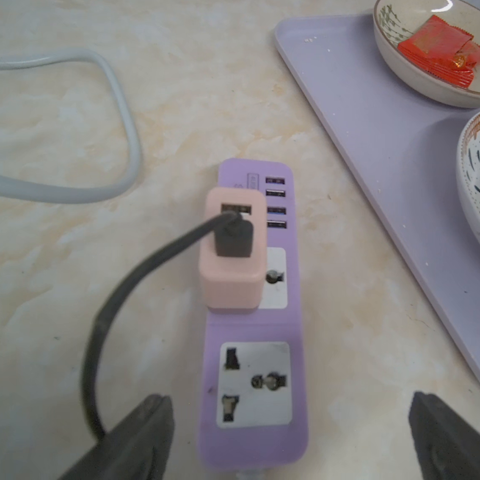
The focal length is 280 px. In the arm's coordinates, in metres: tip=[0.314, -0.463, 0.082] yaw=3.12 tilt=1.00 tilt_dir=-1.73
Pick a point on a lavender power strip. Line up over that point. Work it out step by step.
Lavender power strip: at (253, 368)
Spot straight below the gripper: (258, 397)
Offset right in the image ≈ -0.003 m
Offset up in the image ≈ 0.011 m
Image right, in the arm's axes = (cos(yaw), sin(yaw)) = (cos(3.12), sin(3.12)) = (-1.000, 0.022)
Image up, in the arm's axes = (-sin(yaw), cos(yaw)) = (-0.022, -1.000)
Move = offset right × image right + offset up × image up = -0.003 × (-1.000, 0.022) + 0.011 × (-0.022, -1.000) = (0.003, -0.011) m
Target = tip + move = (0.314, -0.463) + (0.003, -0.011) = (0.317, -0.474) m
Distance to move = √(0.003² + (-0.011)²) = 0.011 m
Already lined up (within 0.02 m)? 0.011 < 0.02, so yes
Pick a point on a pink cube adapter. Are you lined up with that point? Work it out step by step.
Pink cube adapter: at (233, 282)
Spot straight below the gripper: (258, 397)
Offset right in the image ≈ -0.017 m
Offset up in the image ≈ 0.039 m
Image right, in the arm's axes = (cos(yaw), sin(yaw)) = (cos(3.12), sin(3.12)) = (-1.000, 0.022)
Image up, in the arm's axes = (-sin(yaw), cos(yaw)) = (-0.022, -1.000)
Move = offset right × image right + offset up × image up = -0.017 × (-1.000, 0.022) + 0.039 × (-0.022, -1.000) = (0.016, -0.039) m
Target = tip + move = (0.314, -0.463) + (0.016, -0.039) = (0.330, -0.502) m
Distance to move = √(0.016² + (-0.039)²) = 0.042 m
Lined up (within 0.02 m)? 0.042 ≥ 0.02, so no
